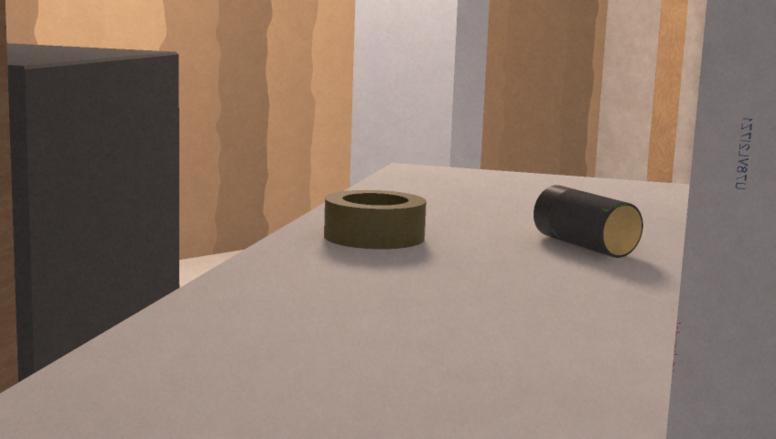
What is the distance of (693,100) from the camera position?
173.82 inches

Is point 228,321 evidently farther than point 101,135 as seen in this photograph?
No

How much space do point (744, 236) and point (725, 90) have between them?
0.105 ft

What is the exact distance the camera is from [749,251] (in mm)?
235

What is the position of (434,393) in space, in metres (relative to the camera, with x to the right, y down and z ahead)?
(0.014, 0.052, 0.320)

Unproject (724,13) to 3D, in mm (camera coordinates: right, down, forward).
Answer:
(71, -44, 228)

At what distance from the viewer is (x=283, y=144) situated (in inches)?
141.02

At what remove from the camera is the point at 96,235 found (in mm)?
1476

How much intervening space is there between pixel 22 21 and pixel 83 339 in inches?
66.74

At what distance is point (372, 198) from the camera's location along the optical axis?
0.536m

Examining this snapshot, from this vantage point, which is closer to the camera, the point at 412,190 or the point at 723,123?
the point at 723,123

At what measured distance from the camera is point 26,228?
131.3 cm

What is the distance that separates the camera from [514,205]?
621 mm

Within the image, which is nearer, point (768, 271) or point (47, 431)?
point (768, 271)

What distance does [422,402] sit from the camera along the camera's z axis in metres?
0.312

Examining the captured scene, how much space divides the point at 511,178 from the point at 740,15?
1.596 ft
